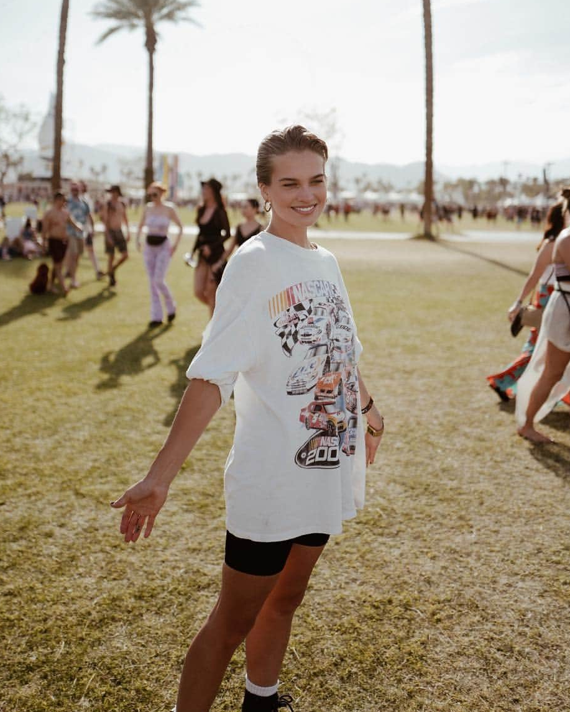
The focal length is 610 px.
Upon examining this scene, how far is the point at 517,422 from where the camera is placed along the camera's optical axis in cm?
543

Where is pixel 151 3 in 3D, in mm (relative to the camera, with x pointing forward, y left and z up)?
(34314, 7538, 19916)

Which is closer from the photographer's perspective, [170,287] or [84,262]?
[170,287]

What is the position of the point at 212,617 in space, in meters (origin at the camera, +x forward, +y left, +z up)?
(1.97, 0.23, -0.83)

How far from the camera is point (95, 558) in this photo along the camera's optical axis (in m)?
3.49

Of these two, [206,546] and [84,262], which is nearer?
[206,546]

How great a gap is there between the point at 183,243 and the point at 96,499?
20.2m

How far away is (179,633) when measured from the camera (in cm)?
288

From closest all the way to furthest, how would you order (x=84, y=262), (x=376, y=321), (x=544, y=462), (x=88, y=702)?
(x=88, y=702) < (x=544, y=462) < (x=376, y=321) < (x=84, y=262)

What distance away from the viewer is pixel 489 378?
6.36m

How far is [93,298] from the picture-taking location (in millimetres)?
11922

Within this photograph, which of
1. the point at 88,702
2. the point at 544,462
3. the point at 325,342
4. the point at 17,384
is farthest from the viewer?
the point at 17,384

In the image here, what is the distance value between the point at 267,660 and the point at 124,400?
433 centimetres

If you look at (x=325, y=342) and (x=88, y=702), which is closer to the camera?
(x=325, y=342)

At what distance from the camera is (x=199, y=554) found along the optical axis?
3535mm

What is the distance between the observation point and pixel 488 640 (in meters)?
2.87

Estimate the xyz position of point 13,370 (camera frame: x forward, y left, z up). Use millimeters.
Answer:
(7138, 3123, -165)

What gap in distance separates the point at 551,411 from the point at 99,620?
4700 millimetres

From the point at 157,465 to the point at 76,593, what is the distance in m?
1.81

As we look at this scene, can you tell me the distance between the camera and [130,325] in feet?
31.4

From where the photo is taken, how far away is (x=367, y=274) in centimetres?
1584

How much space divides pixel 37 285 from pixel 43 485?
862 centimetres

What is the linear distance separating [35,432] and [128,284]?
881 centimetres
